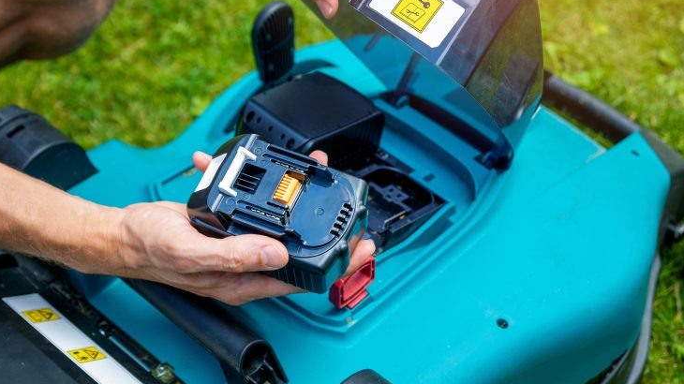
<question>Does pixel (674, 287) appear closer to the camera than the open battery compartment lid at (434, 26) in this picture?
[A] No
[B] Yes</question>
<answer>A</answer>
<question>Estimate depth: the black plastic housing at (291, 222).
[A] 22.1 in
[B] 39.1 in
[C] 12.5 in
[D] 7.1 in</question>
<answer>B</answer>
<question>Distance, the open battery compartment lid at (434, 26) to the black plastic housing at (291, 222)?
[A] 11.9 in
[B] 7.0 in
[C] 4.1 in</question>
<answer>B</answer>
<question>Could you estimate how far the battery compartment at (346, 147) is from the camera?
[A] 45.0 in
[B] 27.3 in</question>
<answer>A</answer>
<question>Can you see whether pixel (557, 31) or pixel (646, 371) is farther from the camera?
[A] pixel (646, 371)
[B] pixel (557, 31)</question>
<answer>B</answer>
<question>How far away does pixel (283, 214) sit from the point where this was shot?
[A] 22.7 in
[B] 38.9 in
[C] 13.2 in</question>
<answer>B</answer>
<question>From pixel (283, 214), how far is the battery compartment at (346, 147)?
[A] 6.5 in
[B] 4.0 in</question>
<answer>A</answer>
